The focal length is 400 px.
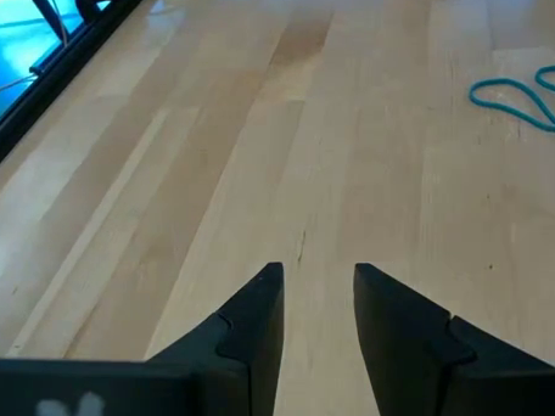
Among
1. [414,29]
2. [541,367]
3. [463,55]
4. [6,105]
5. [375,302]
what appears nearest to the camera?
[541,367]

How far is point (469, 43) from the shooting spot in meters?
0.328

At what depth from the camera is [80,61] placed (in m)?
0.463

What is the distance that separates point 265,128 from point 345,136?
65 millimetres

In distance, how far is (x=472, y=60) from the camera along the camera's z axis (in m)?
0.313

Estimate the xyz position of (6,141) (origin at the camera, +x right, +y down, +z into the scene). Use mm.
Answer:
(-268, -66, 382)

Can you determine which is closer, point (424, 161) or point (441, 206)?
point (441, 206)

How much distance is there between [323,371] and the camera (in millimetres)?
189

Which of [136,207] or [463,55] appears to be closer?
[136,207]

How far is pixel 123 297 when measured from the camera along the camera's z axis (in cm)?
24.1

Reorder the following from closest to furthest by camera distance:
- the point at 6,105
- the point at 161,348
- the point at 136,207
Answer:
the point at 161,348, the point at 136,207, the point at 6,105

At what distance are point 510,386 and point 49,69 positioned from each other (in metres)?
0.517

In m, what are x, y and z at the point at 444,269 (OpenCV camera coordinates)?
(0.088, 0.032, 0.208)

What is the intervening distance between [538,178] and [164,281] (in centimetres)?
23.1

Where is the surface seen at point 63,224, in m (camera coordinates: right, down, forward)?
(-0.163, 0.013, 0.296)

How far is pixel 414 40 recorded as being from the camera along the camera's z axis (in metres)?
0.348

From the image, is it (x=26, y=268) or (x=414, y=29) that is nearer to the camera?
(x=26, y=268)

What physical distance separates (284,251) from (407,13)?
0.280m

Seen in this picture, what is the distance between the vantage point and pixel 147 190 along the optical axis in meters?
0.299

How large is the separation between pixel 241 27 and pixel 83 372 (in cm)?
45.6

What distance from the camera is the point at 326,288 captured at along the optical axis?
216 mm

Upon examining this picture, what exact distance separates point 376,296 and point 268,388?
2.9 cm

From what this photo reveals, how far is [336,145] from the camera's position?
286 millimetres
